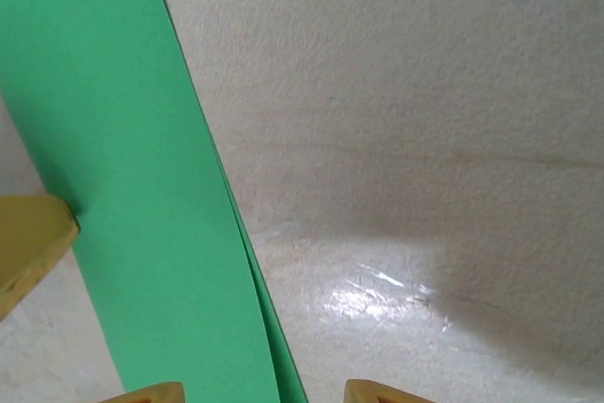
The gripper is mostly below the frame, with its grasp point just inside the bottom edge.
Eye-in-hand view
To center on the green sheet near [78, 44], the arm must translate left.
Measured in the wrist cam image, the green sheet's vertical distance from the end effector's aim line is 6 centimeters up.
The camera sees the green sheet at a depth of 14 centimeters.
